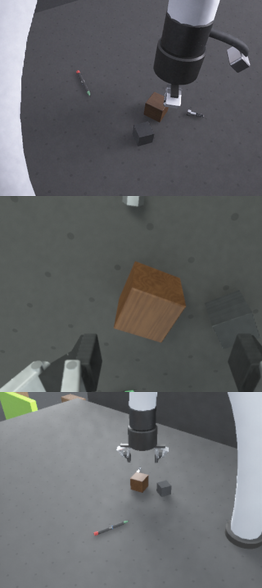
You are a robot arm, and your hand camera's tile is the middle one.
is point x=74, y=332 behind the cube seen at x=149, y=303 depth-wise
[a] No
[b] Yes
Answer: b
What's the distance to point x=139, y=295 from the camera position?
[a] 0.103 m
[b] 0.048 m
[c] 0.070 m
[d] 0.152 m
Answer: d
how far away is point x=194, y=390 from the camera in this shot
[a] 0.173 m
[b] 0.285 m
Answer: b
